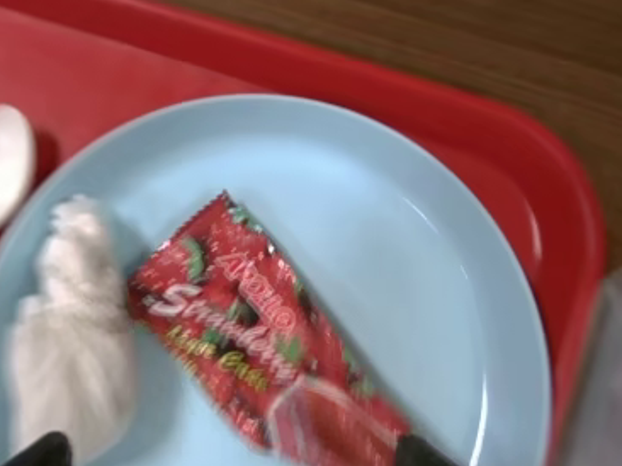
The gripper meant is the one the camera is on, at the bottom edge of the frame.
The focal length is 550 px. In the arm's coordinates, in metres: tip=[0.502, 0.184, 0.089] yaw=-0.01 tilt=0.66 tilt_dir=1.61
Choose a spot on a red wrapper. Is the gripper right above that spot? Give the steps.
Red wrapper: pixel (254, 352)
Going straight down, the gripper lands at: (240, 424)
Gap right in the picture ≈ 0.005 m
Gap up in the picture ≈ 0.023 m
Picture right, in the arm's axes = (cos(yaw), sin(yaw)) = (cos(-0.01), sin(-0.01)) = (1.000, -0.010)
Picture up, in the arm's axes = (-sin(yaw), cos(yaw)) = (0.010, 1.000)
Move = gap right × picture right + gap up × picture up = 0.005 × (1.000, -0.010) + 0.023 × (0.010, 1.000) = (0.005, 0.023) m
Target = tip + move = (0.502, 0.184) + (0.005, 0.023) = (0.507, 0.207) m
Length of the move = √(0.005² + 0.023²) = 0.024 m
Lined up (within 0.02 m)? 0.024 ≥ 0.02, so no
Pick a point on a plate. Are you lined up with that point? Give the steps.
Plate: pixel (424, 259)
Going straight down, the gripper lands at: (240, 424)
Gap right in the picture ≈ 0.062 m
Gap up in the picture ≈ 0.055 m
Picture right, in the arm's axes = (cos(yaw), sin(yaw)) = (cos(-0.01), sin(-0.01)) = (1.000, -0.010)
Picture up, in the arm's axes = (-sin(yaw), cos(yaw)) = (0.010, 1.000)
Move = gap right × picture right + gap up × picture up = 0.062 × (1.000, -0.010) + 0.055 × (0.010, 1.000) = (0.063, 0.054) m
Target = tip + move = (0.502, 0.184) + (0.063, 0.054) = (0.565, 0.238) m
Length of the move = √(0.063² + 0.054²) = 0.083 m
Lined up (within 0.02 m)? 0.083 ≥ 0.02, so no
